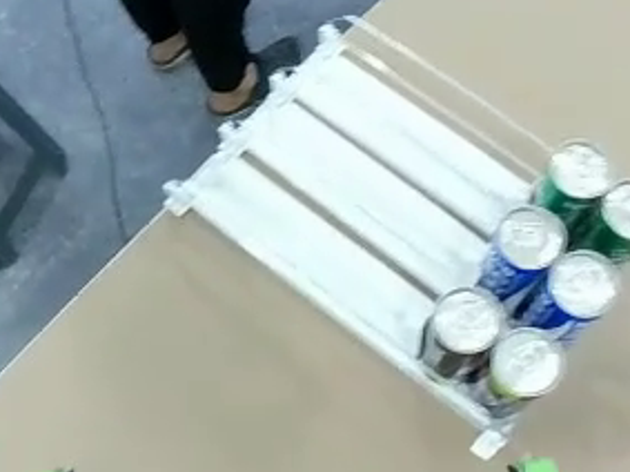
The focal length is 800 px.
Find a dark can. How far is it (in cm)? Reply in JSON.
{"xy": [530, 237], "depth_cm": 58.1}
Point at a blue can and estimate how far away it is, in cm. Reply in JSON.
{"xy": [575, 297], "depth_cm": 56.3}
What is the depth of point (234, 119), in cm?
179.9
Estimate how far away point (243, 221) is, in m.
0.750
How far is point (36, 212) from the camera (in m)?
1.788
